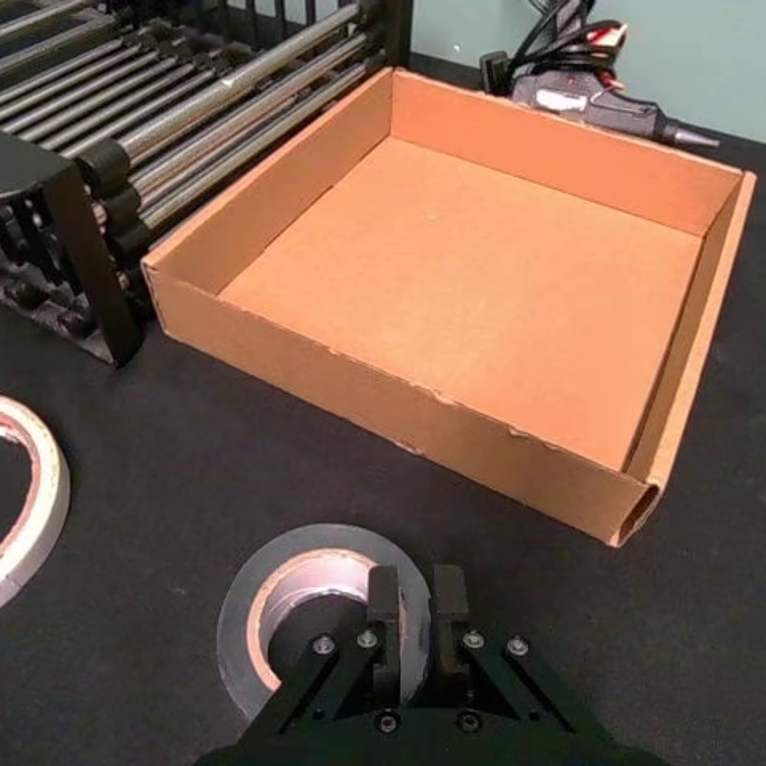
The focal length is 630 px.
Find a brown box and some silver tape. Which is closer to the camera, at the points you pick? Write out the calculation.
Brown box: pixel (359, 375), depth ~ 21.8 cm
Silver tape: pixel (284, 600), depth ~ 19.4 cm
Comparison: 19.4 < 21.8
Closer to the camera: silver tape
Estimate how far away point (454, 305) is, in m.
0.286
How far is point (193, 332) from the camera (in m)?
0.255
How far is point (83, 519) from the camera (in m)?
0.213
